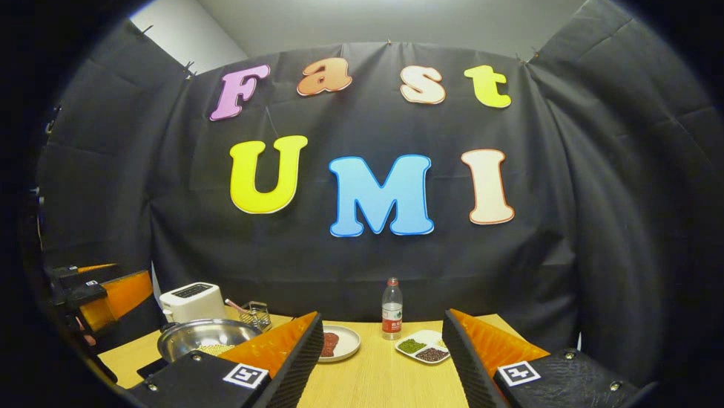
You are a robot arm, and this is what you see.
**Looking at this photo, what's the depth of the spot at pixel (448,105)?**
32.6 in

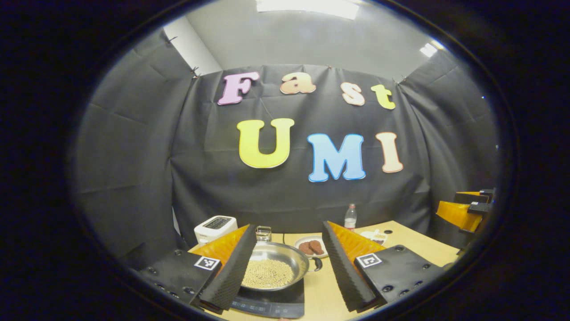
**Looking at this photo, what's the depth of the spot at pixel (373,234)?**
21.7 in

